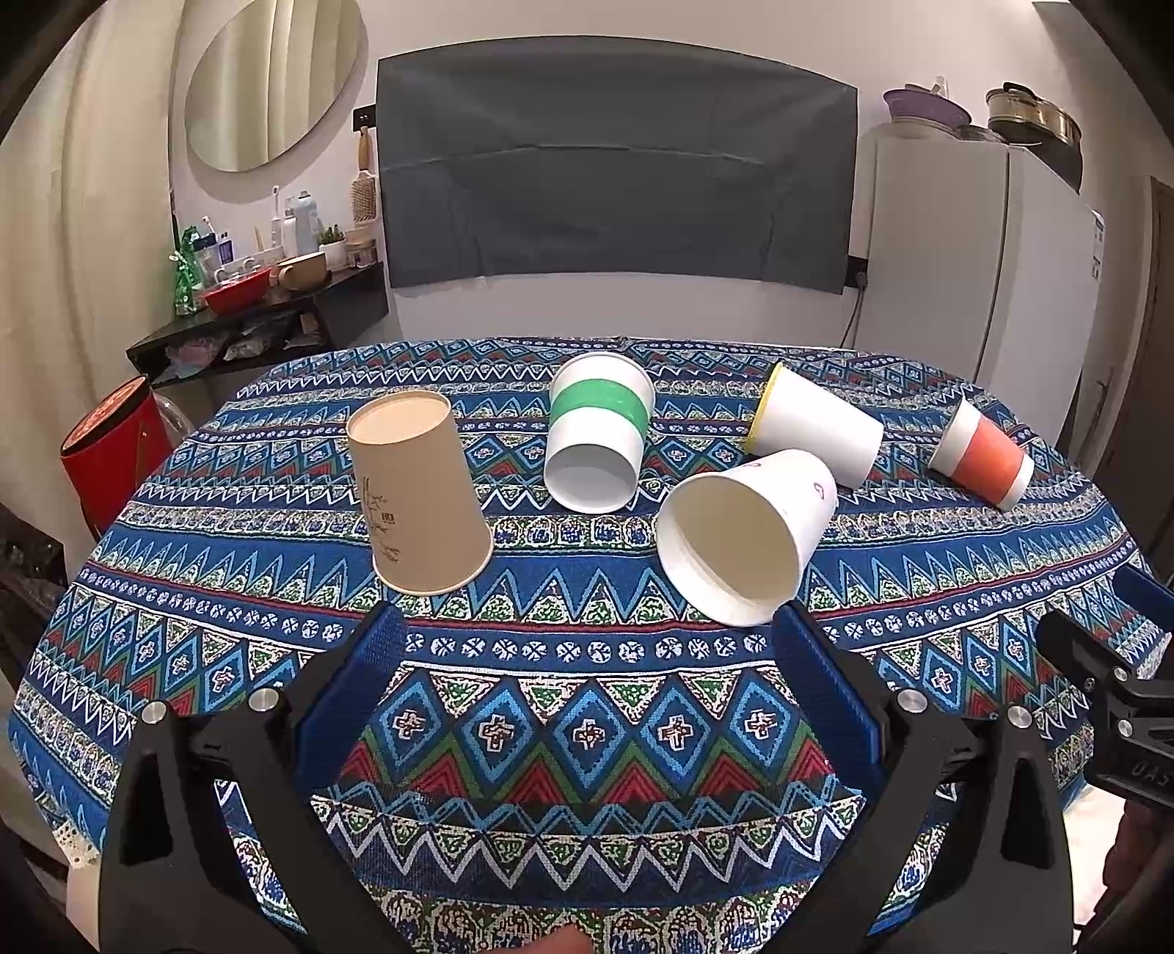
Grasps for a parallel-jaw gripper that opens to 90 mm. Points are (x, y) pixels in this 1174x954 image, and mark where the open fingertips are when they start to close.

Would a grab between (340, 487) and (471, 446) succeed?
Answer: Yes

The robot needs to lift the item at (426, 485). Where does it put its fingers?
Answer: [[339, 494], [485, 456]]

